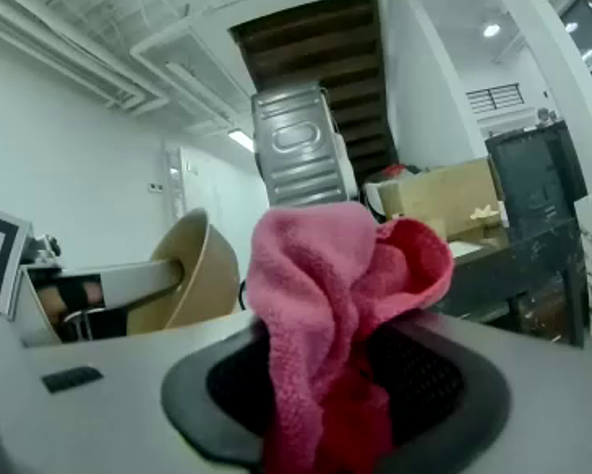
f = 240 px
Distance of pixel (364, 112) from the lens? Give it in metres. 2.259 metres
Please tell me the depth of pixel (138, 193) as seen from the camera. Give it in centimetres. 220.3 centimetres
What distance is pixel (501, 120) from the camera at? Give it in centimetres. 258.0 centimetres
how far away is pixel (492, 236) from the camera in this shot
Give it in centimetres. 76.0 centimetres
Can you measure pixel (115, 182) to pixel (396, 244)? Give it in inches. 98.8 inches
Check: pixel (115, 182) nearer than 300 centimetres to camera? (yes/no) Yes
